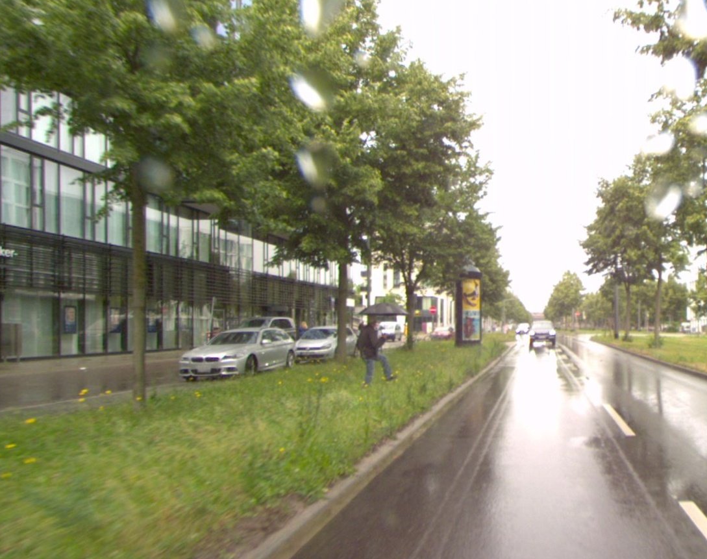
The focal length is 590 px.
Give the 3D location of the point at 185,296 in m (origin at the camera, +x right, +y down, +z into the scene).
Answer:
(-8.11, 1.02, 35.83)

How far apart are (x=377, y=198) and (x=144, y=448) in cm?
1048

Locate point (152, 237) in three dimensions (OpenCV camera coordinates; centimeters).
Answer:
(-923, -197, 3476)

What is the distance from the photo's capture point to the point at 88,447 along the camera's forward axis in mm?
7753

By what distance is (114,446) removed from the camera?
755cm

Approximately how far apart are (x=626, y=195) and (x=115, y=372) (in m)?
20.6

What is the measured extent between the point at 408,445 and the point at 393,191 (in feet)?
34.5

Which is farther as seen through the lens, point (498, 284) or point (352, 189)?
point (498, 284)

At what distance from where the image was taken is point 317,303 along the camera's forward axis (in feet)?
171

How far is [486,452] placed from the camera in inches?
288

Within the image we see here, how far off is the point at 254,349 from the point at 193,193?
10039mm

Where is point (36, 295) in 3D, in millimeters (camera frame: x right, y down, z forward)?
(-11478, 797, 28080)

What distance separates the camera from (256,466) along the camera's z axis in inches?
225

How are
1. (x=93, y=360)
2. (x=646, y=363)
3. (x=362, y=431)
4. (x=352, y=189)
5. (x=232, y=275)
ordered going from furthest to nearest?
(x=232, y=275)
(x=93, y=360)
(x=646, y=363)
(x=352, y=189)
(x=362, y=431)

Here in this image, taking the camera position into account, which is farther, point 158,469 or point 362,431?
point 362,431

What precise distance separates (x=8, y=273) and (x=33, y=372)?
4809 mm

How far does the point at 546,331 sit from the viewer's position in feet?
126

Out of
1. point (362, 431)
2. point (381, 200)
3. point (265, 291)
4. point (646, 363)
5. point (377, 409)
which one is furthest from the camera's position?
point (265, 291)

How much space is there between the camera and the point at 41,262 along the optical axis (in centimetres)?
2840

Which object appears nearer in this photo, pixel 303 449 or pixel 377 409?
pixel 303 449

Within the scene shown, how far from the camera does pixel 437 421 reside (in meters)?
11.4

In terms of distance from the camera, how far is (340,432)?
7722mm

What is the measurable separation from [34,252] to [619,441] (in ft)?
84.5
